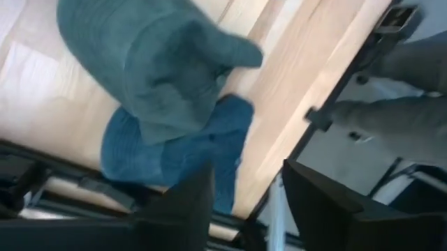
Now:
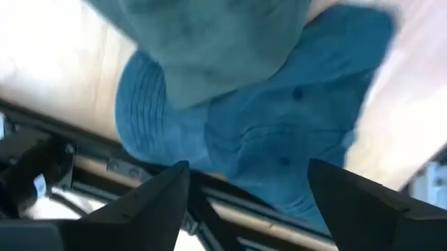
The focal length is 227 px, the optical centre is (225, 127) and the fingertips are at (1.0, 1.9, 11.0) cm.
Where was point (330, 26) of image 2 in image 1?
[226, 107]
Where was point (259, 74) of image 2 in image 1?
[195, 129]
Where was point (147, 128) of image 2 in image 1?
[123, 155]
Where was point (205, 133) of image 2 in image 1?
[161, 159]
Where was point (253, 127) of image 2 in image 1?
[189, 155]
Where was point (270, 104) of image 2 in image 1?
[198, 143]
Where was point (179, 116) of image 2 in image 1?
[146, 149]
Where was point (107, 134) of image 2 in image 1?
[78, 161]
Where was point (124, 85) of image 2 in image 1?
[110, 128]
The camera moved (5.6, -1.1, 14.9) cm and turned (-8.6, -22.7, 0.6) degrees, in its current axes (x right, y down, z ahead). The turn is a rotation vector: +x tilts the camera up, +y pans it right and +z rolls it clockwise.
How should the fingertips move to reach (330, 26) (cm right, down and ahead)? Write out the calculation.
Same point in image 1: (226, 107)
Lens distortion: small
Without the rotation = (226, 107) rotated by (8.6, 22.7, -0.6) degrees = (322, 68)
Shift in y = 68 - 26 = 42 px
Pixels from centre = 68 - 127 = -59 px
Depth = (focal length · move down - pixels from centre · move ahead) / shift = (227 · (-1.1) - (-59) · 14.9) / 42 = (-249.7 - (-879.1)) / 42 = 629.4 / 42 = 15.0 cm
Right of the camera = (x - centre x) · depth / focal length = (330 - 225) · 15.0 / 227 = 6.9 cm
Down from the camera = (y - centre y) · depth / focal length = (26 - 127) · 15.0 / 227 = -6.7 cm
Offset = (right, down, depth) - fingertips = (6.9, -6.7, 15.0) - (1.0, 1.9, 11.0) = (5.9, -8.6, 4.0) cm
Between the fingers? no
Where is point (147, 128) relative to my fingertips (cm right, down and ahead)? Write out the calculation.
Same point in image 1: (123, 155)
Lens distortion: small
Without the rotation = (123, 155) rotated by (8.6, 22.7, -0.6) degrees = (220, 120)
Shift in x = 220 - 147 = 73 px
Pixels from centre = 220 - 225 = -5 px
Depth = (focal length · move right - pixels from centre · move ahead) / shift = (227 · 5.6 - (-5) · 14.9) / 73 = (1271.2 - (-74.5)) / 73 = 1345.7 / 73 = 18.4 cm
Right of the camera = (x - centre x) · depth / focal length = (147 - 225) · 18.4 / 227 = -6.3 cm
Down from the camera = (y - centre y) · depth / focal length = (128 - 127) · 18.4 / 227 = 0.1 cm
Offset = (right, down, depth) - fingertips = (-6.3, 0.1, 18.4) - (1.0, 1.9, 11.0) = (-7.3, -1.8, 7.4) cm
Between the fingers? no
